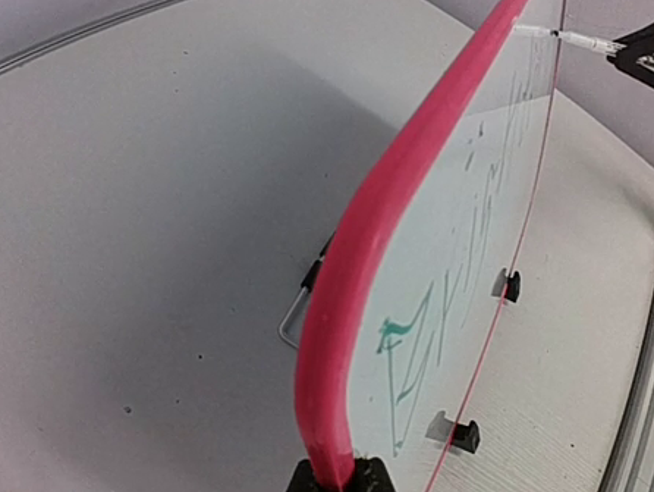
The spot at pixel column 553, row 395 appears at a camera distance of 15.6 inches.
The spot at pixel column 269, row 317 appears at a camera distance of 14.6 inches.
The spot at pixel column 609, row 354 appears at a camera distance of 17.3 inches.
